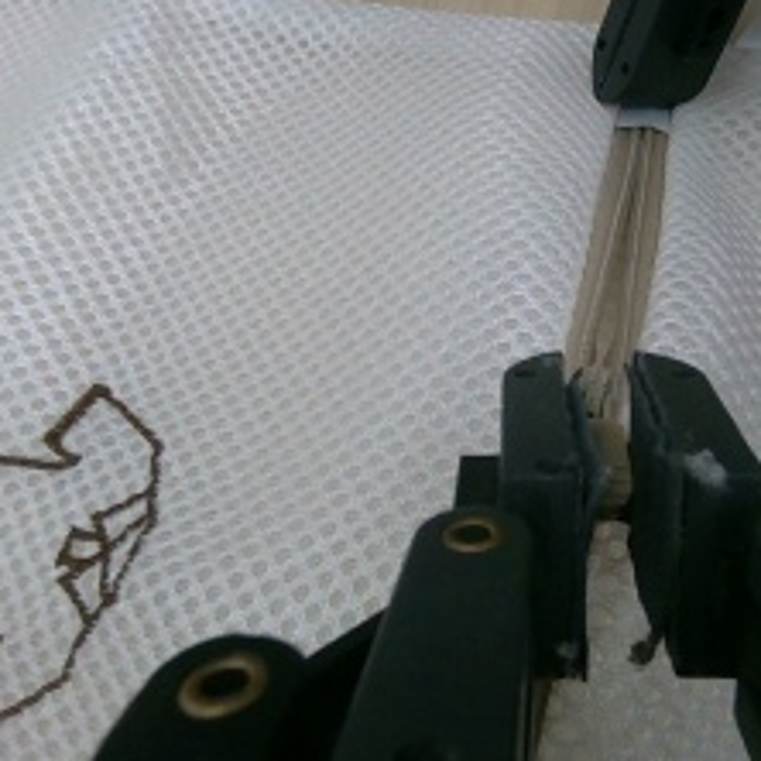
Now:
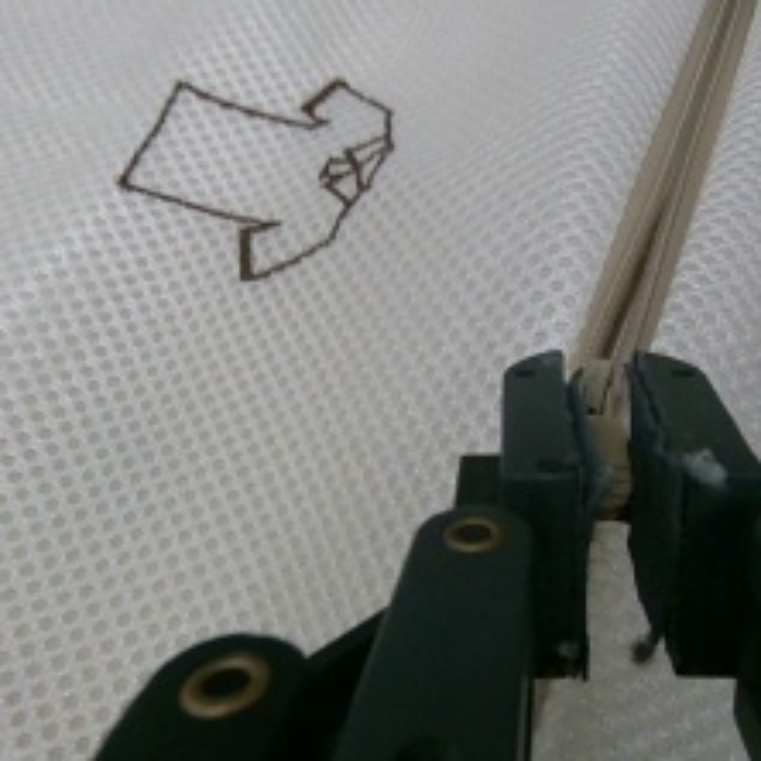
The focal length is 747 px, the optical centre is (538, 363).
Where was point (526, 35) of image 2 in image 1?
[357, 284]
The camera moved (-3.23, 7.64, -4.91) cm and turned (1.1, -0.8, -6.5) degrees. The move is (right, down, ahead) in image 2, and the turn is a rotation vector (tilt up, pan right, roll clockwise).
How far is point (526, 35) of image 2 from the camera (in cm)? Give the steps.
In image 1: (357, 284)
Lens distortion: small
Corrected for the turn = (357, 284) rotated by (-1.1, 0.8, 6.5) degrees = (378, 279)
Disparity in y = 279 - 35 = 244 px
Pixels from centre = 279 - 363 = -84 px
Depth = (focal length · move down - pixels from centre · move ahead) / disparity = (747 · 7.64 - (-84) · (-4.91)) / 244 = (5707.08 - 412.44) / 244 = 5294.64 / 244 = 21.7 cm
